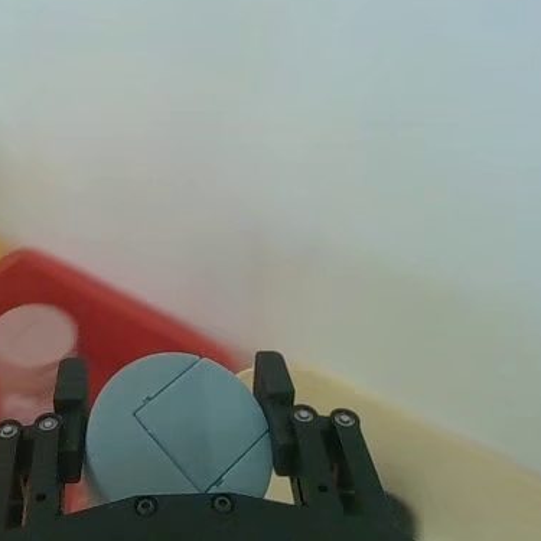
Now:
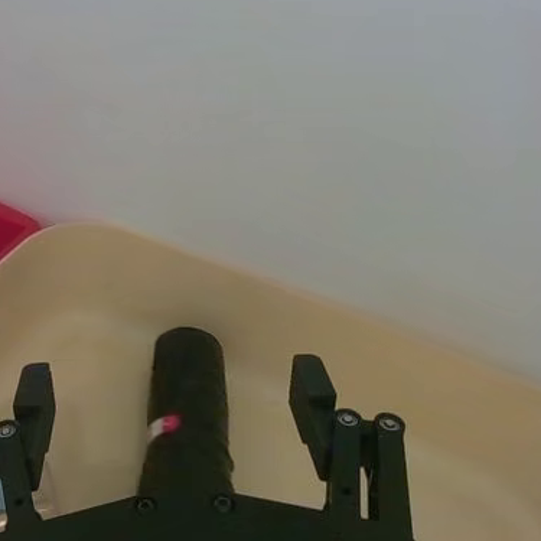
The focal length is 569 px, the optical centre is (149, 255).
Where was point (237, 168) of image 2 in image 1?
[464, 339]
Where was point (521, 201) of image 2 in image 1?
out of view
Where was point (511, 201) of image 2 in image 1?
out of view
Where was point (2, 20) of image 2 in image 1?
[221, 165]
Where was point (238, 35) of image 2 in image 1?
[494, 215]
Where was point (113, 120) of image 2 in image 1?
[325, 271]
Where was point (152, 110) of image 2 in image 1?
[373, 269]
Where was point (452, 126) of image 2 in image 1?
out of view
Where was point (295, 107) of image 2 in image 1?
out of view
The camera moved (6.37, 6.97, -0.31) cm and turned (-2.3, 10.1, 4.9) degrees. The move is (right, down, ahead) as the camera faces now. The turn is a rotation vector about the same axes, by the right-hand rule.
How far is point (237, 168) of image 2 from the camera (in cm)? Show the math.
Same point in image 1: (464, 339)
Lens distortion: small
With the camera's turn undone = (464, 339) rotated by (2.3, -10.1, -4.9) degrees = (347, 289)
Shift in y = 289 - 168 = 121 px
Pixels from centre = 289 - 255 = 34 px
Depth = (focal length * move down - pixels from centre * move ahead) / shift = (569 * 6.97 - 34 * (-0.31)) / 121 = (3965.93 - (-10.54)) / 121 = 3976.47 / 121 = 32.9 cm
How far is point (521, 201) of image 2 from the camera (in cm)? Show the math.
Same point in image 1: out of view, so can't triangulate
Estimated depth ~ 27.5 cm
